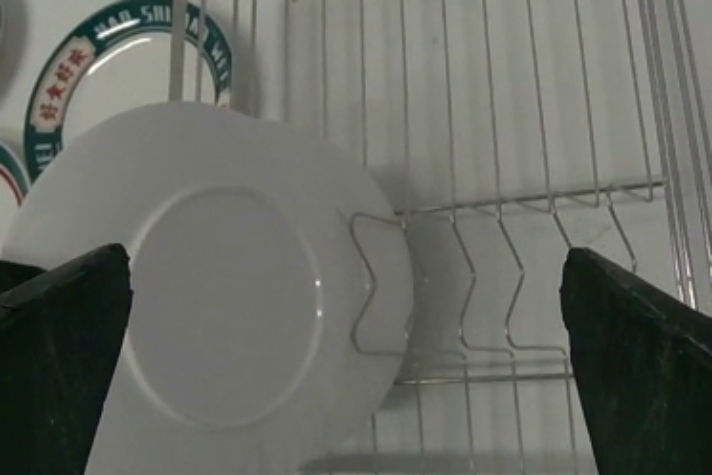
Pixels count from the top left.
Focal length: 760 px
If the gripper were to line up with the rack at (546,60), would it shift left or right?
right

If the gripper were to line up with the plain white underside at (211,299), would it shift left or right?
left

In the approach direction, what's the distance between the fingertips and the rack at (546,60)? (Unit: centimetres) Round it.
30 centimetres

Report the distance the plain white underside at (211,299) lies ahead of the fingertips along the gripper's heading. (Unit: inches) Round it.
4 inches

